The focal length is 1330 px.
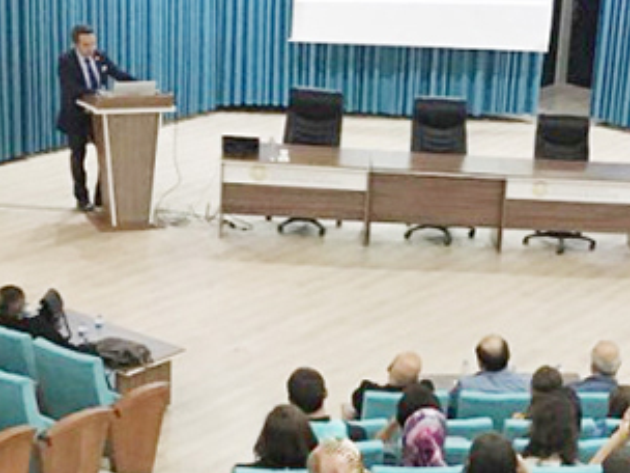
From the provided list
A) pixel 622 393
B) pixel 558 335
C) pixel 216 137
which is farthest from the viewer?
pixel 216 137

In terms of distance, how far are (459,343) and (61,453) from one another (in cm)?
309

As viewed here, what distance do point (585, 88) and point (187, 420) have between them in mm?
9849

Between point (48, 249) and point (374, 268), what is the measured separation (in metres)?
2.24

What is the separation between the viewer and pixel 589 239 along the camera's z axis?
10302 millimetres

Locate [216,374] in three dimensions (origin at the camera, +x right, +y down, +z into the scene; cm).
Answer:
(-53, 77, 762)

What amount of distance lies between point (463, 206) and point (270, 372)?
2.76 meters

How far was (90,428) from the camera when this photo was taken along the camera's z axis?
19.1ft

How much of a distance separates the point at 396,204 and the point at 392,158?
41cm

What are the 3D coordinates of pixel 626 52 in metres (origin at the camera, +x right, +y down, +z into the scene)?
(3.47, -2.05, 14.48)

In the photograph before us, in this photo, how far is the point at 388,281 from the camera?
9257 mm

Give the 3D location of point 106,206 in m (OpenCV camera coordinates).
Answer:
(-1.49, -0.22, 10.12)

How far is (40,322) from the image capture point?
21.1ft

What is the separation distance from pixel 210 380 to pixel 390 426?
8.55 feet

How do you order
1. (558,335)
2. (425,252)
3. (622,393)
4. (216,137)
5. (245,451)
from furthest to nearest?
(216,137) > (425,252) > (558,335) > (245,451) > (622,393)

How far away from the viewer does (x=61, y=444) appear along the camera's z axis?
5692 millimetres

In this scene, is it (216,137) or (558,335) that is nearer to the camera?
(558,335)

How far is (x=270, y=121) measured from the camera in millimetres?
14134

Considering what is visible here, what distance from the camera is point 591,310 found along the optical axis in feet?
28.9

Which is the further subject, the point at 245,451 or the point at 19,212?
the point at 19,212

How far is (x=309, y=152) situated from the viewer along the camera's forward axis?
10.1 metres

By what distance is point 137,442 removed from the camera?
6333mm

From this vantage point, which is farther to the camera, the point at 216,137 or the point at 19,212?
the point at 216,137
